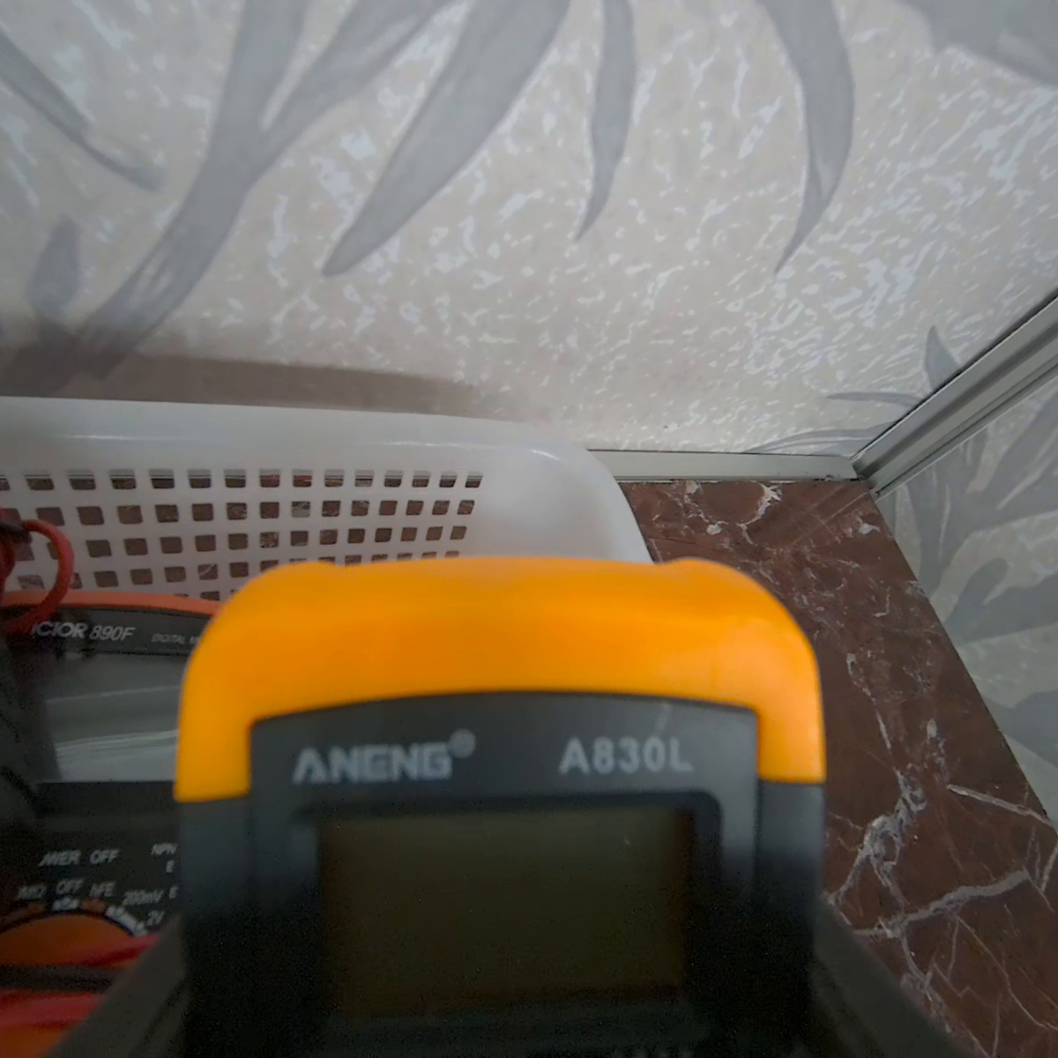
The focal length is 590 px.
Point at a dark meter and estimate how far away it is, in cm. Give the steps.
Location: (502, 758)
Edges: (180, 806), (821, 806)
Apparent span = 821 - 180 = 641 px
Actual span ~ 6.5 cm
Depth = focal length * actual span / apparent span = 590 * 6.5 / 641 = 6.0 cm
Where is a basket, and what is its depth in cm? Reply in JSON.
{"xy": [190, 497], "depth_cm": 19.4}
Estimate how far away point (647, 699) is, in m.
0.061
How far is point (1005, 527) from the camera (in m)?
0.458
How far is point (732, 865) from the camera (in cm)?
6.2
